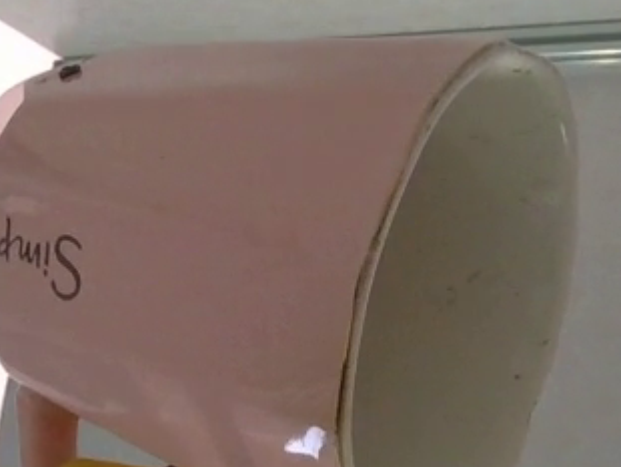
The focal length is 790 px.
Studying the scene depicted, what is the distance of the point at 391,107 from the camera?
0.094m

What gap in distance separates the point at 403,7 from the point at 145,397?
0.707 meters

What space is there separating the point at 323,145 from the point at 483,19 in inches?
28.70

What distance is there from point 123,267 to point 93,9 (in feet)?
2.511

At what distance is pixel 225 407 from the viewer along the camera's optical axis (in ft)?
0.325

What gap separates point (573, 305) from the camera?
2.393 ft

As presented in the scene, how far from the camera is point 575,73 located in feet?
2.606

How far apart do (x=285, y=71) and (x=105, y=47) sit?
33.32 inches

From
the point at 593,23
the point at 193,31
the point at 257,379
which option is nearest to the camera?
the point at 257,379

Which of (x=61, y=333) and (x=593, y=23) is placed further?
(x=593, y=23)

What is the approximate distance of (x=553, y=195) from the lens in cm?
13.8

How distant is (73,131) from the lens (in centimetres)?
12.8

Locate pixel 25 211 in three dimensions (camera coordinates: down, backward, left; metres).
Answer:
(-0.003, -0.127, 0.046)

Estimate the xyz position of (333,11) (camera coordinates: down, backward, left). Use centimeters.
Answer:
(-21.6, -78.5, -2.2)

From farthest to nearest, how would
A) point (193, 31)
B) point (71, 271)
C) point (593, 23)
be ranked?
point (193, 31) → point (593, 23) → point (71, 271)

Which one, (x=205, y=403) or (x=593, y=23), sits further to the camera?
(x=593, y=23)

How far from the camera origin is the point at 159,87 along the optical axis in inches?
4.83

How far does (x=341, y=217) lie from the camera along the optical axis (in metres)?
0.090

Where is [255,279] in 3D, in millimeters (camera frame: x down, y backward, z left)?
(6, -96, 7)

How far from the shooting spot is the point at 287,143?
0.099 metres

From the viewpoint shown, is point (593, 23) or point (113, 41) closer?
point (593, 23)

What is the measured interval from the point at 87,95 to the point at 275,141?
0.047 meters
